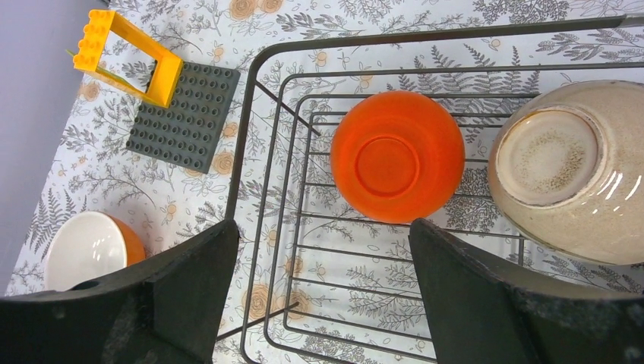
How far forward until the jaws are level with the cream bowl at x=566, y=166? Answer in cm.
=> about 4.0 cm
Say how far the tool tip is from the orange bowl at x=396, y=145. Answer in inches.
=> about 4.2 in
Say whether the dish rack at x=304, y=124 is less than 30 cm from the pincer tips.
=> yes
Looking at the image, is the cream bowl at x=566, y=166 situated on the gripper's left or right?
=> right
